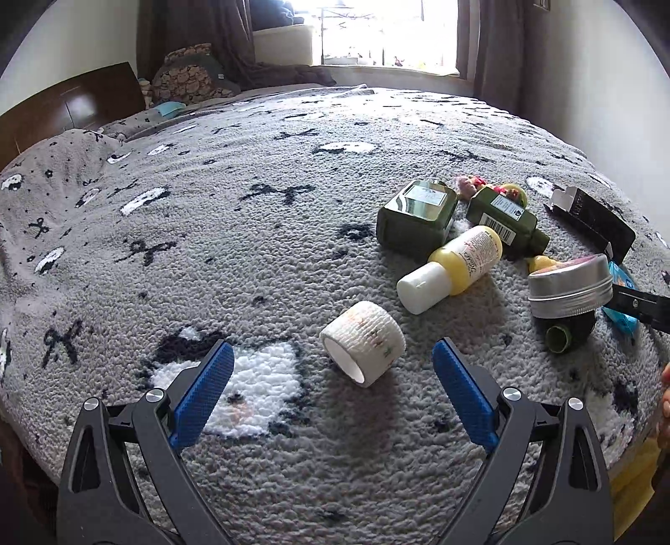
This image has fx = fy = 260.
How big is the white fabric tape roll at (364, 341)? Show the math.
Real size ~ 3.2 cm
Opposite edges: (340, 314), (389, 368)
Size in the image = sqrt((389 - 340)**2 + (368 - 314)**2) = 73 px
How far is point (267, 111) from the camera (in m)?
0.592
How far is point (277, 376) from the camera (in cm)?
12.1
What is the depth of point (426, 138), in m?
0.379
